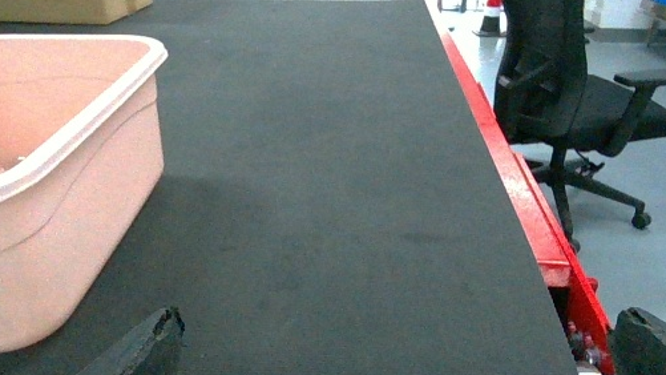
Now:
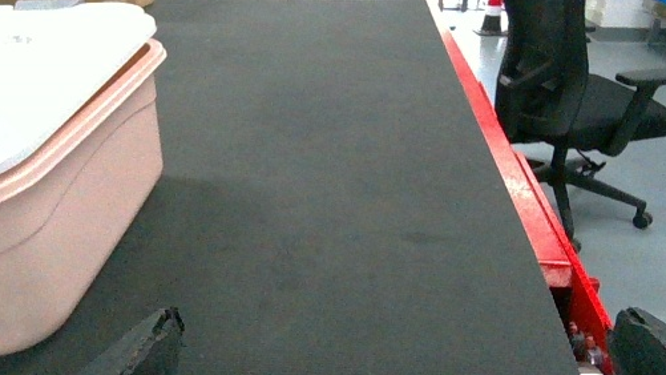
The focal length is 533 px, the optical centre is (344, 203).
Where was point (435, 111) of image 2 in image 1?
[434, 111]
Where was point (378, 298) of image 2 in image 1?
[377, 298]
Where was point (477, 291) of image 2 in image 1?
[477, 291]
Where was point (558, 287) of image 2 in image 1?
[557, 287]
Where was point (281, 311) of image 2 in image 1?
[281, 311]
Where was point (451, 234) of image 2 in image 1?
[450, 234]
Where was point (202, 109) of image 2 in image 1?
[202, 110]
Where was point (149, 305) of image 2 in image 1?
[150, 304]
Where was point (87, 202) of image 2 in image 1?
[88, 202]
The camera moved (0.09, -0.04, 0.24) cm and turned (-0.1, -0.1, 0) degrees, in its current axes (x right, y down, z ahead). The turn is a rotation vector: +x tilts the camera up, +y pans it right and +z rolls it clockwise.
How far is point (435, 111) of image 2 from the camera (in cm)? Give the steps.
Match in image 1: (434, 111)
Lens distortion: small
Without the rotation = (434, 111) rotated by (0.1, 0.1, 0) degrees = (435, 110)
Shift in y = 110 - 111 = -1 px, too small to triangulate
Depth ≈ 77.8 cm
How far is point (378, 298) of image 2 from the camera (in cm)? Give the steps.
Match in image 1: (377, 298)
Lens distortion: small
Without the rotation = (377, 298) rotated by (0.1, 0.1, 0) degrees = (378, 297)
Shift in y = 297 - 298 = -1 px, too small to triangulate
Depth ≈ 42.6 cm
